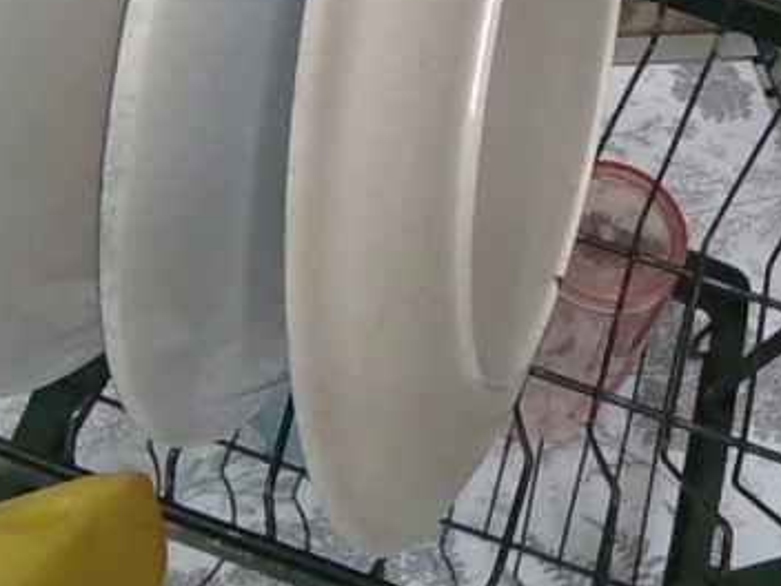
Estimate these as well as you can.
[INFO] the round white plate located at (203, 89) relative to gripper: left: 3 cm, up: 4 cm and forward: 2 cm
[INFO] left or right the translucent pink cup located at (577, 329): right
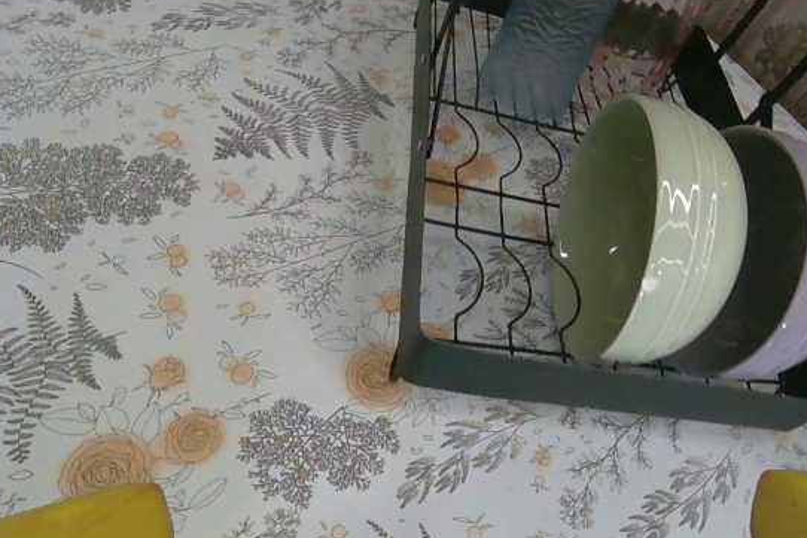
[INFO] left or right the lavender bowl located at (800, 280): right
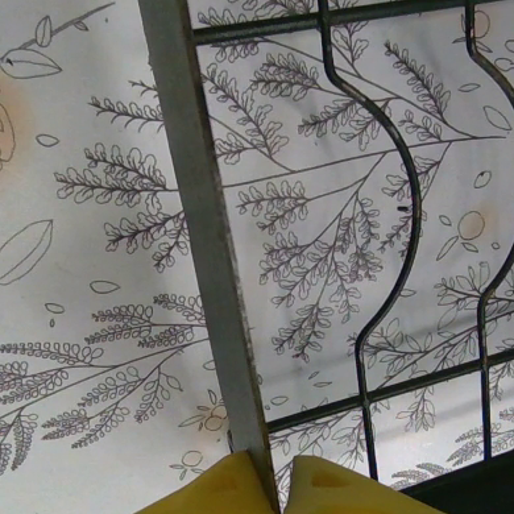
[INFO] left or right the rack bar located at (232, 32): left
